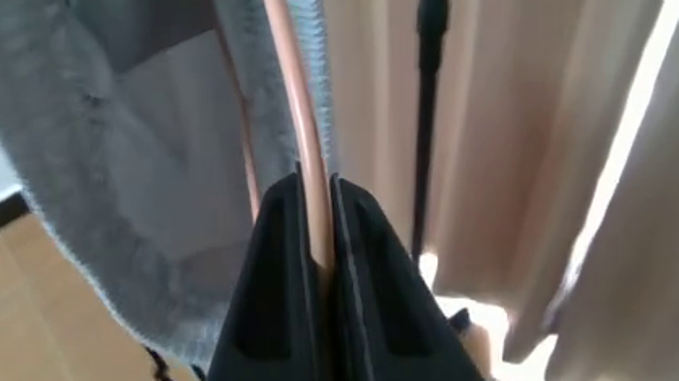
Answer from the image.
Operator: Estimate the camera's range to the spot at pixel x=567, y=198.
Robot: ~75.2 centimetres.
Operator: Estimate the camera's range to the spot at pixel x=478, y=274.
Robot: ~100.9 centimetres.
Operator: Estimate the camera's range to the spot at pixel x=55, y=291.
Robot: ~144.3 centimetres.
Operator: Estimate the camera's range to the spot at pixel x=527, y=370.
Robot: ~107.1 centimetres.
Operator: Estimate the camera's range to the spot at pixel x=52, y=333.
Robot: ~134.6 centimetres.
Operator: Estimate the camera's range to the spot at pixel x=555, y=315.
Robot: ~91.8 centimetres.
